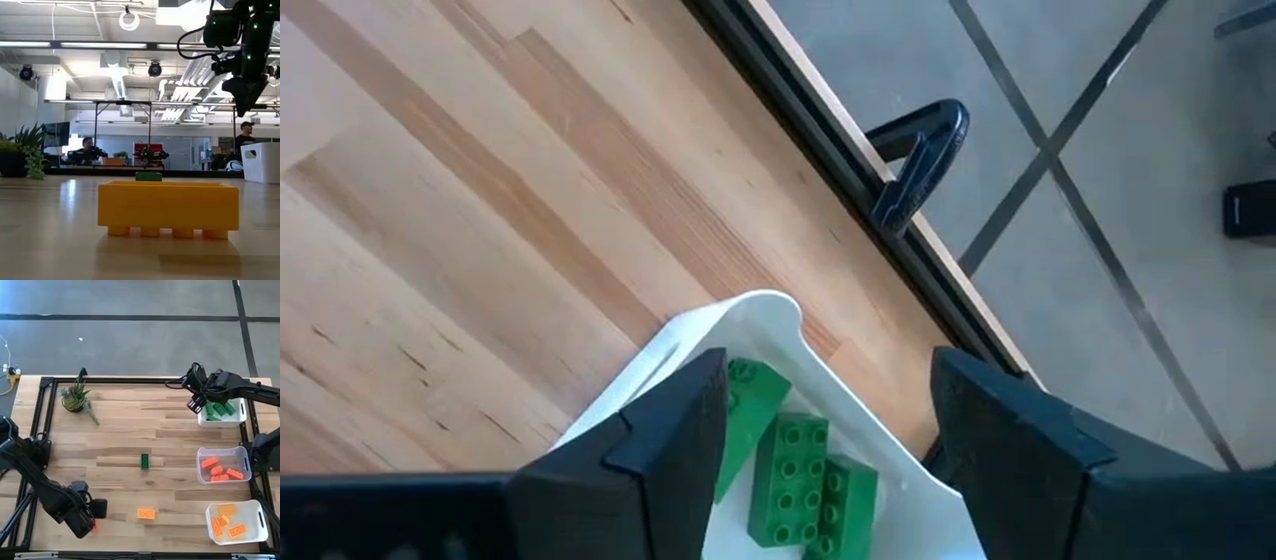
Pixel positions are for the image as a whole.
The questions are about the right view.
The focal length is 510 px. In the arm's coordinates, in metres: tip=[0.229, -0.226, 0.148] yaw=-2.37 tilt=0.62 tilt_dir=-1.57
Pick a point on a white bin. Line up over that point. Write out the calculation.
White bin: at (764, 311)
Where the gripper would land: (682, 342)
Offset right in the image ≈ 0.025 m
Offset up in the image ≈ 0.013 m
Image right, in the arm's axes = (cos(yaw), sin(yaw)) = (cos(-2.37), sin(-2.37)) = (-0.717, -0.697)
Image up, in the arm's axes = (-sin(yaw), cos(yaw)) = (0.697, -0.717)
Move = offset right · image right + offset up · image up = 0.025 · (-0.717, -0.697) + 0.013 · (0.697, -0.717) = (-0.009, -0.027) m
New position = tip + move = (0.229, -0.226) + (-0.009, -0.027) = (0.220, -0.253) m
Length of the move = √((-0.009)² + (-0.027)²) = 0.028 m
Lined up already (within 0.02 m)? 0.028 ≥ 0.02, so no
